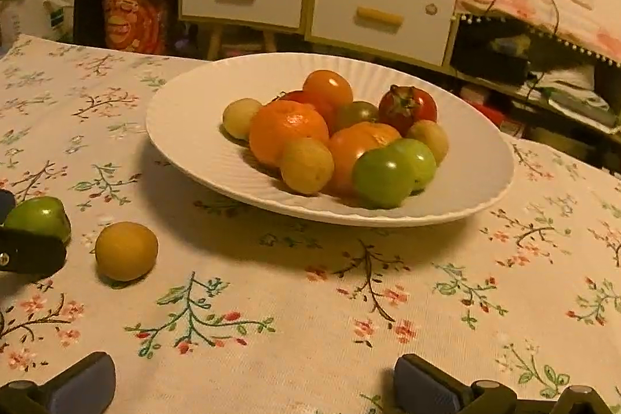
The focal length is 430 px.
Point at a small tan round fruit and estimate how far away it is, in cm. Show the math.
Position in the image: (127, 246)
Edge pixels: (126, 222), (126, 281)
Size in the image = 281 - 222 = 59 px
True size ~ 2.6 cm
Distance = focal length * true size / size in the image = 430 * 2.6 / 59 = 18.9 cm
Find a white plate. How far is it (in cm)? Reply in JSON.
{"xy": [475, 175], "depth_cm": 20.8}
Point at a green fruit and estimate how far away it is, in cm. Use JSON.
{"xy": [40, 215], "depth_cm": 18.4}
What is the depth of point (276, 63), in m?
0.300
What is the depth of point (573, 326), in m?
0.168
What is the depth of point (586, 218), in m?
0.239
